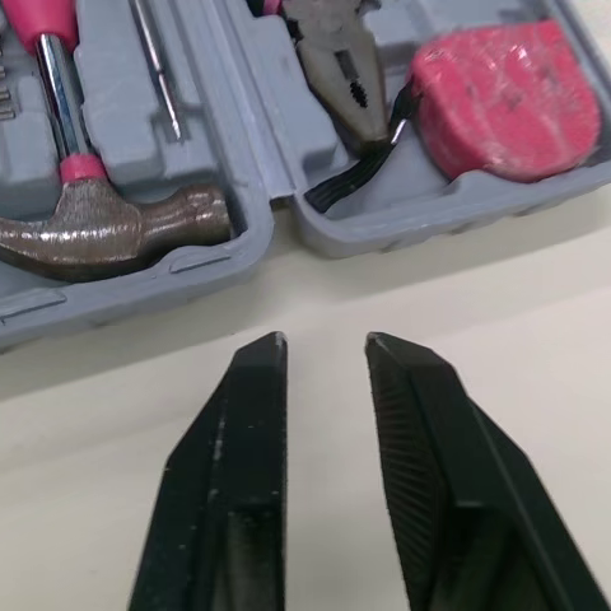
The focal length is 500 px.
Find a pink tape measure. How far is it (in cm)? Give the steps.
Location: (504, 97)
Opposite edges: (419, 120), (592, 88)
Apparent size = sqrt((592 - 419)^2 + (120 - 88)^2) = 176 px
Physical size ≈ 5.6 cm
Depth = focal length * physical size / apparent size = 500 * 5.6 / 176 = 15.9 cm
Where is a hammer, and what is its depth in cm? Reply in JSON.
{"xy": [85, 229], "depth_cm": 12.4}
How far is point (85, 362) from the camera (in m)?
0.13
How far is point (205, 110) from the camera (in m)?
0.14
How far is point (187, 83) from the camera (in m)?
0.14
